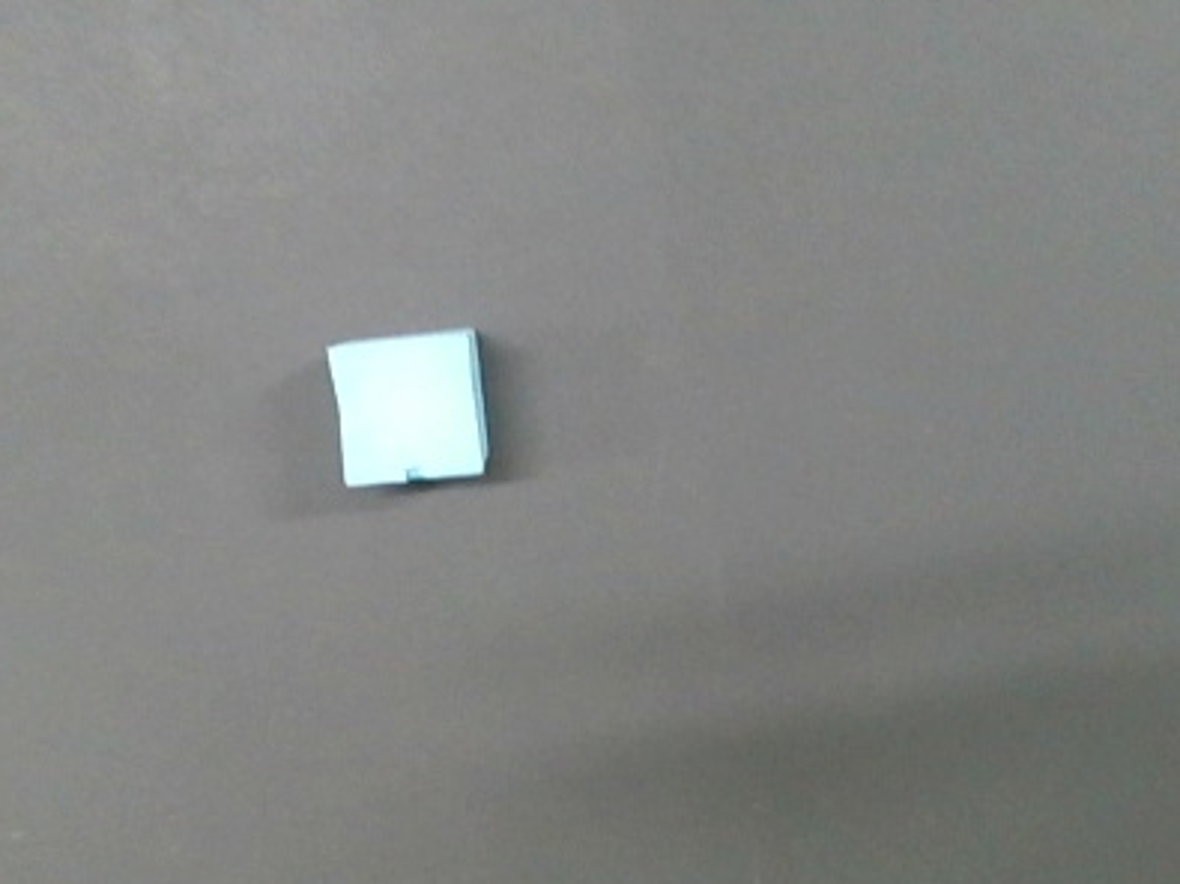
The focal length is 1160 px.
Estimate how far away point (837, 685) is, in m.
0.578
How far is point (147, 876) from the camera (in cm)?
60.9
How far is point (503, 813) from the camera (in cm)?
59.8
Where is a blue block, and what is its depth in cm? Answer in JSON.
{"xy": [413, 425], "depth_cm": 49.7}
